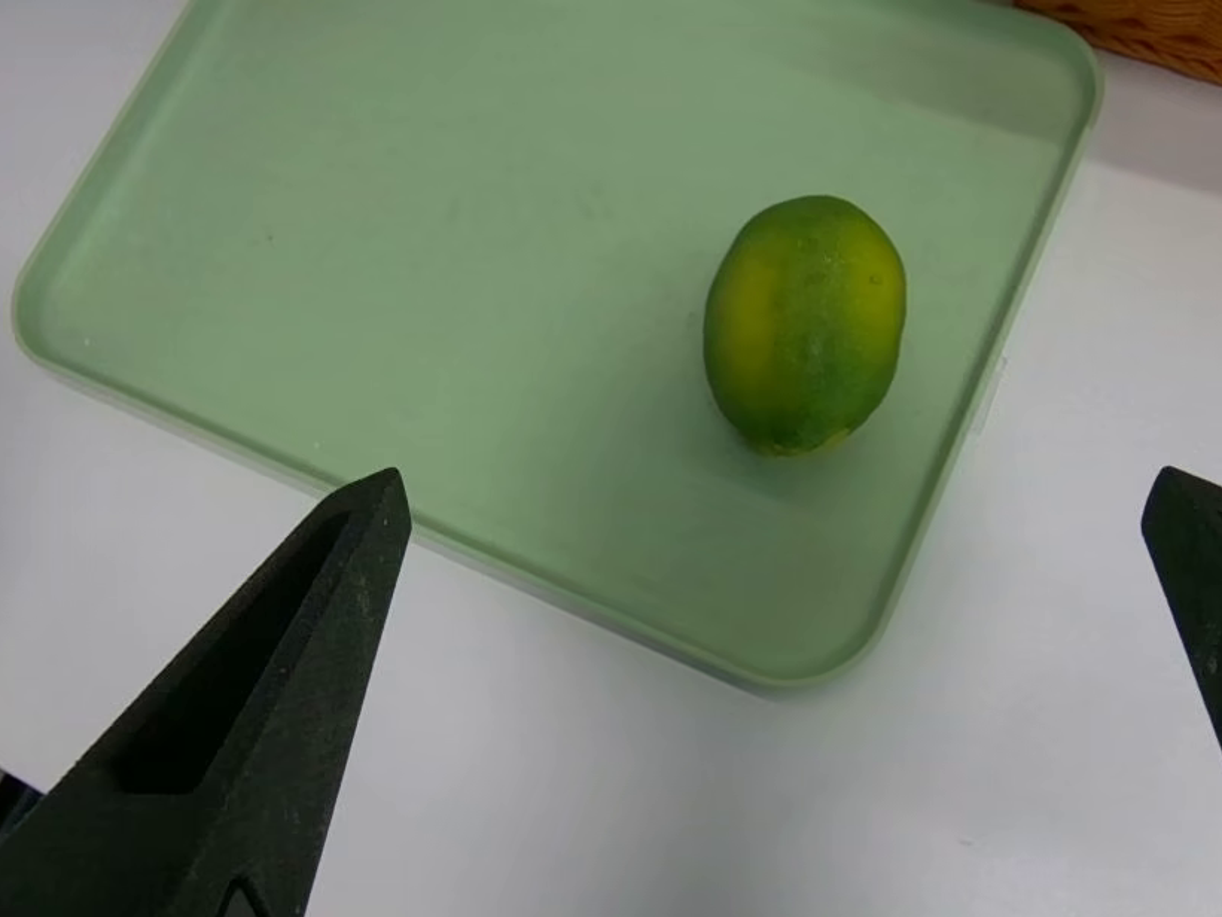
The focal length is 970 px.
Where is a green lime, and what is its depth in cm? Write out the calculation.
Location: (805, 323)
Edges: (796, 456), (811, 195)
Apparent size = sqrt((811 - 796)^2 + (456 - 195)^2) = 261 px
Real size: about 8.1 cm
Depth = focal length * real size / apparent size = 970 * 8.1 / 261 = 30.1 cm
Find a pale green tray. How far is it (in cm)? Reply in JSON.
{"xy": [444, 253], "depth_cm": 38.3}
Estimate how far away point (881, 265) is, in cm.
29.3
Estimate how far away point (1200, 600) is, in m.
0.108
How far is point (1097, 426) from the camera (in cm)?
32.8
